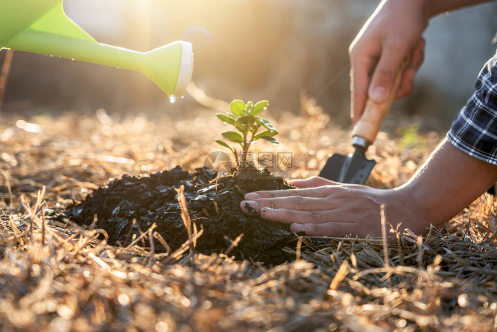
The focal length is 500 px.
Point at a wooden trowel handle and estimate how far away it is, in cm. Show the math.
Position in the image: (376, 113)
Opposite edges: (360, 136), (406, 63)
Span in pixels = sqrt((406 - 360)**2 + (136 - 63)**2) = 86 px
Physical span ~ 9.5 cm
Depth = focal length * physical span / span in pixels = 500 * 9.5 / 86 = 55.2 cm
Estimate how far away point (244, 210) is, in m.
0.394
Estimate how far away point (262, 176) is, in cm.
44.2
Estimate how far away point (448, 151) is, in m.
0.420
